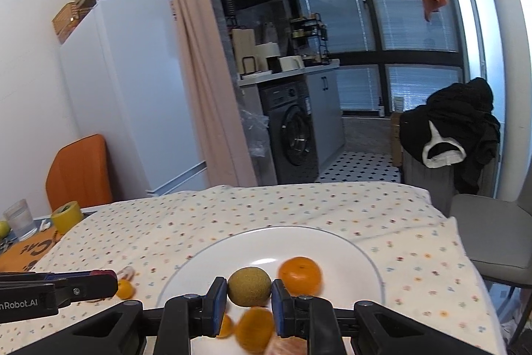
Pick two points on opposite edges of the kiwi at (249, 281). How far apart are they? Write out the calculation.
Physical span ~ 2.1 cm
Edge pixels: (249, 266), (249, 307)
Apparent span = 307 - 266 = 41 px
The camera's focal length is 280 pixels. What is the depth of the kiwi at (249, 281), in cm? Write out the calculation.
Depth = focal length * physical span / apparent span = 280 * 2.1 / 41 = 14.3 cm
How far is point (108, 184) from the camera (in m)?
1.04
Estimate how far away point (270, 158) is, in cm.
165.8
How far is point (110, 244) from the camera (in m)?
0.45
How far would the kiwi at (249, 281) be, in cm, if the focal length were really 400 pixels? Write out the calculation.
Depth = focal length * physical span / apparent span = 400 * 2.1 / 41 = 20.5 cm
